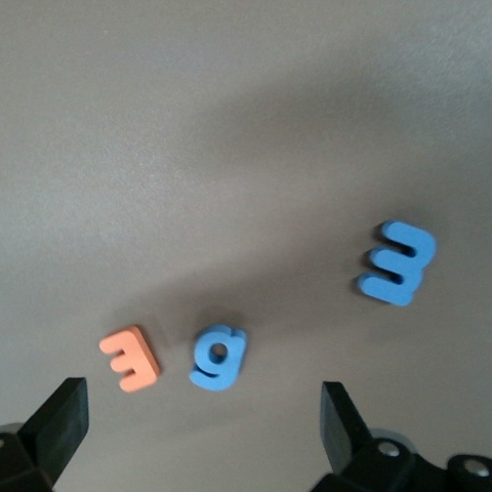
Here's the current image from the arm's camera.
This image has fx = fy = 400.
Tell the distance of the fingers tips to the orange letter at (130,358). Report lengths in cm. 5.6 cm
